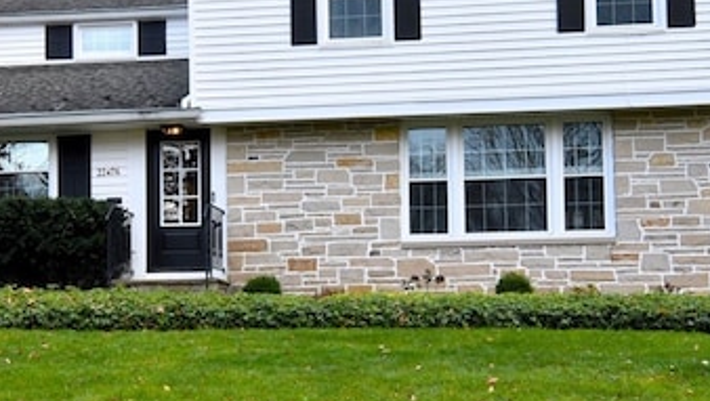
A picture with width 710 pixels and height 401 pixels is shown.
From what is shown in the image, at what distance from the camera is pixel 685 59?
49.9 ft

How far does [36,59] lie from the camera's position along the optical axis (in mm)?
18546

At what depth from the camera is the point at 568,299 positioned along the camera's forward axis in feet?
41.9

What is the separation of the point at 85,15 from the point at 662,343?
10.8 m

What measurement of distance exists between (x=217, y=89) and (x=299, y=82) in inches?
42.4

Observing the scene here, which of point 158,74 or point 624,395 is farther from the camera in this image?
point 158,74

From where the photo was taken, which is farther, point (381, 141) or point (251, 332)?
point (381, 141)

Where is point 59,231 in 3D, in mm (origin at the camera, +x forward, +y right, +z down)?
(15063, -3632, 387)

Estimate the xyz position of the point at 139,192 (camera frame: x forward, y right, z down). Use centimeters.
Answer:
(1610, -283, -11)

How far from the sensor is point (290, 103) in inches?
614

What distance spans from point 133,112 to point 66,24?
3710mm

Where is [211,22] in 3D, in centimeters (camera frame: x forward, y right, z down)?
(1591, -188, -233)

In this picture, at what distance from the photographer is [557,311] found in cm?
1213

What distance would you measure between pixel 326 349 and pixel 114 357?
1.80 meters

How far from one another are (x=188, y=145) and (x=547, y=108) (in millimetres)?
4700

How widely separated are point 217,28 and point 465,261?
440cm

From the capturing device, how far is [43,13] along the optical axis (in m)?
18.4

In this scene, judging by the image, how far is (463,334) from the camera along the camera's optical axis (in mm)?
11415

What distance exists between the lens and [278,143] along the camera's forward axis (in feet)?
52.0

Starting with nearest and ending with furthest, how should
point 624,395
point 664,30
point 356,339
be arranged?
point 624,395 → point 356,339 → point 664,30

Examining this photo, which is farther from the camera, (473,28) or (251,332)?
(473,28)

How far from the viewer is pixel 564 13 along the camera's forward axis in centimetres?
1542

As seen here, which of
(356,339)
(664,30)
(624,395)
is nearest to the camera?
(624,395)
